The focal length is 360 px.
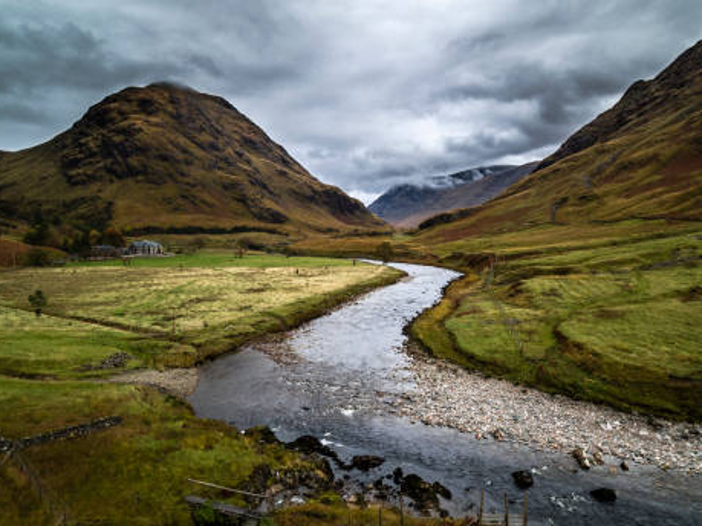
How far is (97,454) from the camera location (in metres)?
20.3

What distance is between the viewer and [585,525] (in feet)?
56.9

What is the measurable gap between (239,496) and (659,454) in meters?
25.2

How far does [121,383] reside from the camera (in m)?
31.3

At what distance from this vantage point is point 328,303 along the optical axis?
228 feet

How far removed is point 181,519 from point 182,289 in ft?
205

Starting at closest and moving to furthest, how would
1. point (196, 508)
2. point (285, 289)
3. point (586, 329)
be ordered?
point (196, 508), point (586, 329), point (285, 289)

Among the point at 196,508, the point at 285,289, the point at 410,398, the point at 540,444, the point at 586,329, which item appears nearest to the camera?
the point at 196,508

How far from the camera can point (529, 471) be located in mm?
21203

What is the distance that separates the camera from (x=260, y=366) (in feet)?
129

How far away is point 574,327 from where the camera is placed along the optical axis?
39181 mm

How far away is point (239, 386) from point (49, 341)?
72.6ft

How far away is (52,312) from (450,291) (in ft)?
228

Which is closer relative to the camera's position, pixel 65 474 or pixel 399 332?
pixel 65 474

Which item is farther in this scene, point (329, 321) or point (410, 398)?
point (329, 321)

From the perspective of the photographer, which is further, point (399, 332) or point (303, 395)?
point (399, 332)

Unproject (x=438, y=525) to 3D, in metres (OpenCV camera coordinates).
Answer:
(4.10, 12.28, 16.60)

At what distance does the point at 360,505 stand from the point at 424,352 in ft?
82.1

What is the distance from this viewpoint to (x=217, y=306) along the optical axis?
60.3 m

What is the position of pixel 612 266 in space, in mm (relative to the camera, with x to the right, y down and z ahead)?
(50245, 914, 67193)

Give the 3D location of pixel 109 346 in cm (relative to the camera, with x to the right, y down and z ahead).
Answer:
(-2613, 916, 3992)

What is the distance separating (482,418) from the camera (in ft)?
89.2

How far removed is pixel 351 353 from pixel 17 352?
32.6m
